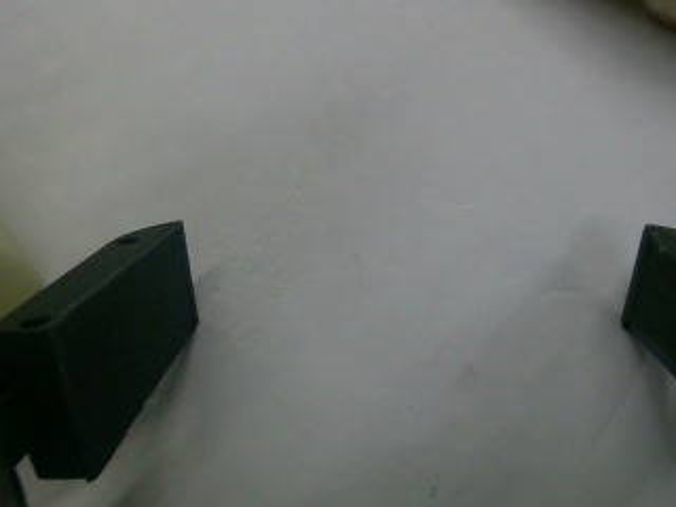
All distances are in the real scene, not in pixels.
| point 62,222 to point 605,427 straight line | 5.0 inches |
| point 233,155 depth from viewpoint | 4.6 inches |
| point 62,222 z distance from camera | 4.4 inches |
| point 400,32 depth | 5.2 inches |
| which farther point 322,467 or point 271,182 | point 271,182 |
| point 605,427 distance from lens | 3.3 inches |
